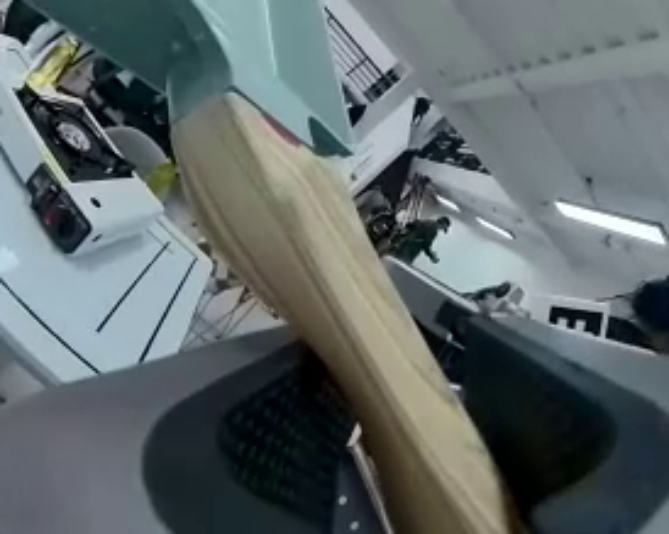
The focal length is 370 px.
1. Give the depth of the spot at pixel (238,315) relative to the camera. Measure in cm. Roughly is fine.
238 cm
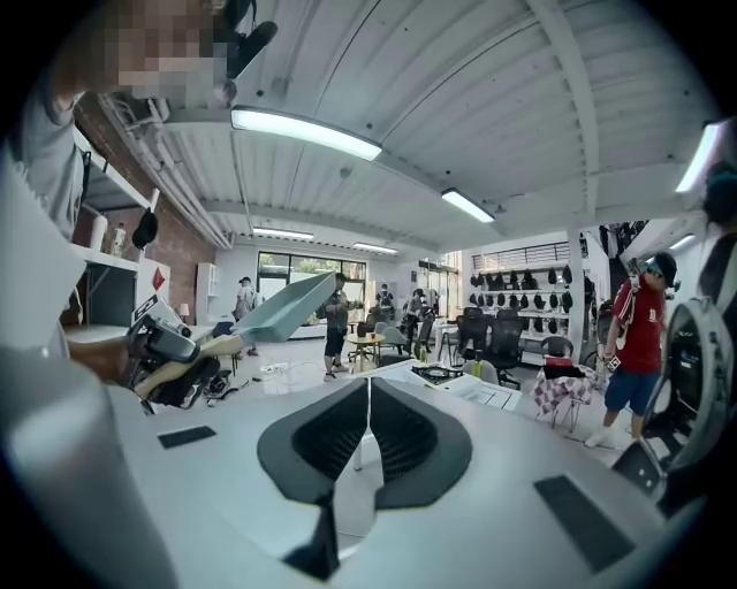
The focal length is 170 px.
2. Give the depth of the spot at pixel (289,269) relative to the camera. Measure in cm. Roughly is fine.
486 cm
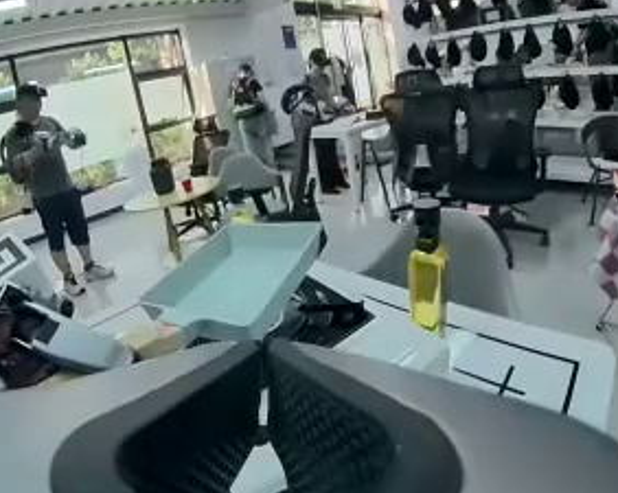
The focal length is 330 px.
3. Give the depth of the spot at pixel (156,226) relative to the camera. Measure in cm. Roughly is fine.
347 cm
